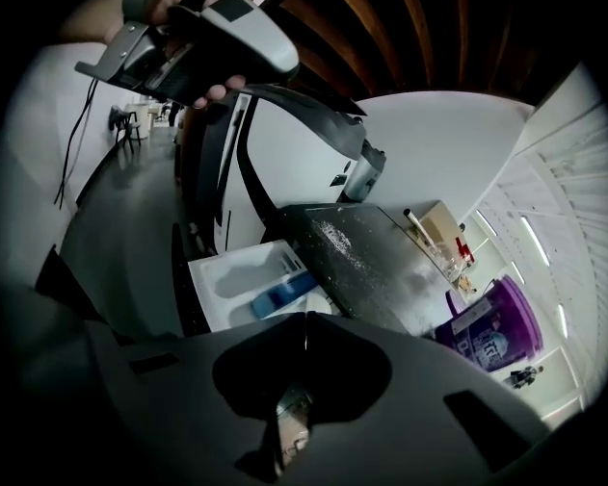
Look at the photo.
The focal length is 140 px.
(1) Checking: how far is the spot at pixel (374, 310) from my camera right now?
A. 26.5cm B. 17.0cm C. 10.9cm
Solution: B
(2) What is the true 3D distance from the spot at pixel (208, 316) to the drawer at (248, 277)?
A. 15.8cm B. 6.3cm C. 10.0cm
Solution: C
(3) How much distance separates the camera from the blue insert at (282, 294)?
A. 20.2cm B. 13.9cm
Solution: A
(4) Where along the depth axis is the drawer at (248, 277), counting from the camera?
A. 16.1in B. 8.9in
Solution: B
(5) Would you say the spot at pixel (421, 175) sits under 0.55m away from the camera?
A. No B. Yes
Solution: A
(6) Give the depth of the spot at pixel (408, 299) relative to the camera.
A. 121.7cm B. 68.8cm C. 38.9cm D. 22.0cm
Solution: D
